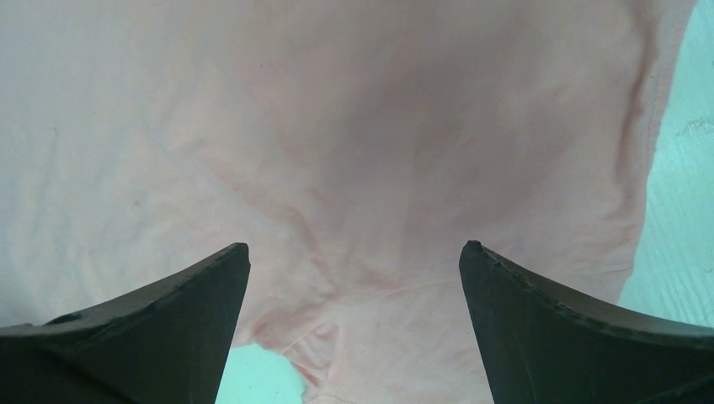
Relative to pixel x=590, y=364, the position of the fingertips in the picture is higher.
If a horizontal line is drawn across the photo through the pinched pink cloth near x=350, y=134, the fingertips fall below it.
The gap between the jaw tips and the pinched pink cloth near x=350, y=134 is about 3 inches.
